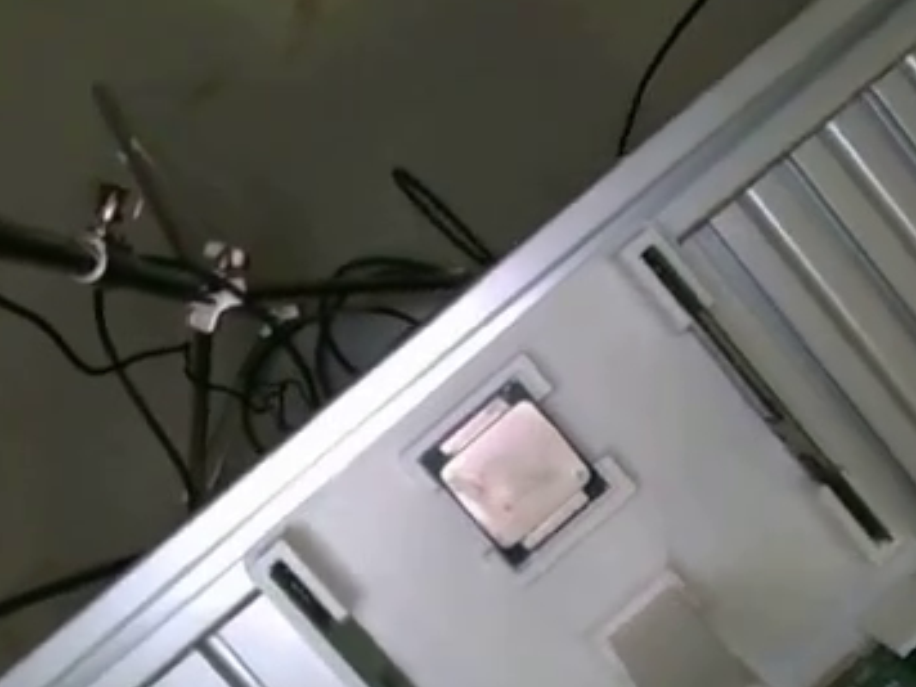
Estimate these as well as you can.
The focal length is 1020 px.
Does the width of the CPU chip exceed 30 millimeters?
Yes
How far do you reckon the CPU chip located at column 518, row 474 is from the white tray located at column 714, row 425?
Straight line: 77 millimeters.
